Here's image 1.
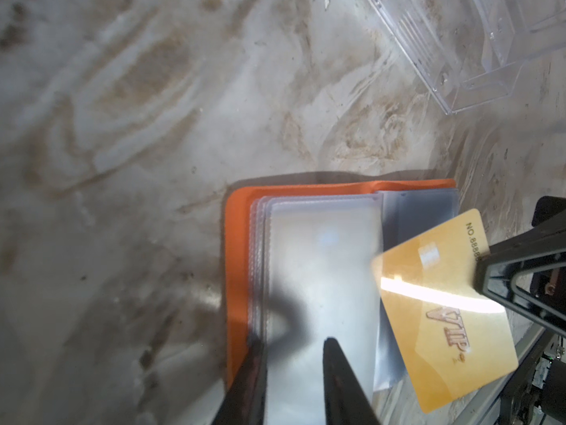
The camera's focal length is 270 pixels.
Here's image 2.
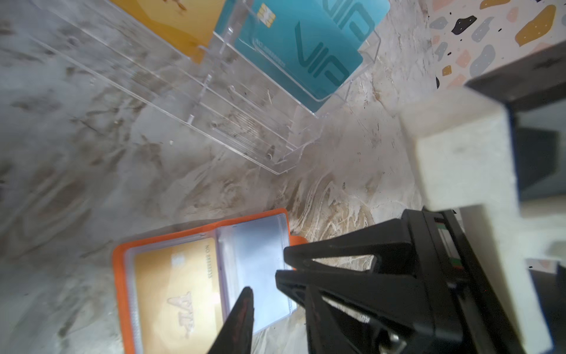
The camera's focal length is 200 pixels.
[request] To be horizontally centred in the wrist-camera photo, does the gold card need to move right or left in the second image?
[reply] right
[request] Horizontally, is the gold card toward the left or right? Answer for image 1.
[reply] right
